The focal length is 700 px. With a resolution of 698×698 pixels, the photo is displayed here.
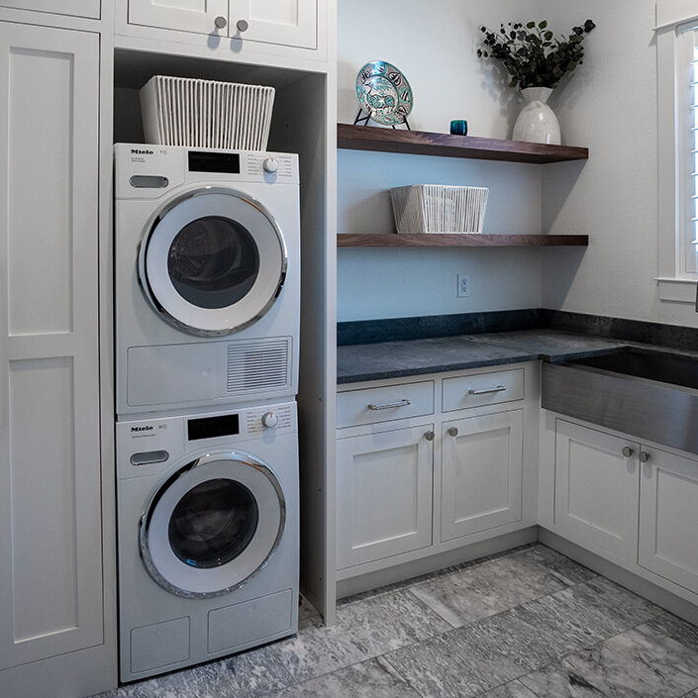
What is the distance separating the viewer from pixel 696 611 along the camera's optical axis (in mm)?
2360

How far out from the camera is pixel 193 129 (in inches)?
79.0

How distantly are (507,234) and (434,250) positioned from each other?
39cm

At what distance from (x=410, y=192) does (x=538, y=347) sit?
0.83 m

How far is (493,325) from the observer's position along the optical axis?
340 centimetres

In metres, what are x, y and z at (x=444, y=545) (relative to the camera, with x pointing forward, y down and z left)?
(2.69, 0.75, -0.36)

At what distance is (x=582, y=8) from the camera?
321 centimetres

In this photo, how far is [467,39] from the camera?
10.5 ft

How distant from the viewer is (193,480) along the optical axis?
2.05 metres

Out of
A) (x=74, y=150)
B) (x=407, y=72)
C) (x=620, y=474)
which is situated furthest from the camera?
(x=407, y=72)

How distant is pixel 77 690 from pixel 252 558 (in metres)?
0.60

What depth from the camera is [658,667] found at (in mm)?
2140

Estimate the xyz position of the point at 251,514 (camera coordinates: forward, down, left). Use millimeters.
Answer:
(2176, 509, 299)

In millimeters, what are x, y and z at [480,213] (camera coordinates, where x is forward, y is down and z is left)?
(3025, -583, -566)

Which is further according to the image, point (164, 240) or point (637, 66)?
point (637, 66)

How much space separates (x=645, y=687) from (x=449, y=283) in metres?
1.81

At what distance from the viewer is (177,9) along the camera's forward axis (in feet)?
6.30

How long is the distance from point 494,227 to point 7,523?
2.43m

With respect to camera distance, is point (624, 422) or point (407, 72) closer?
point (624, 422)

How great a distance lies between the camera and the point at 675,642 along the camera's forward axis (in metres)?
2.27

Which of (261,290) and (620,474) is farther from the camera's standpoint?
(620,474)

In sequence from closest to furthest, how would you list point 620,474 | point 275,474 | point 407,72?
1. point 275,474
2. point 620,474
3. point 407,72

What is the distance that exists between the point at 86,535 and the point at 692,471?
1.88 m
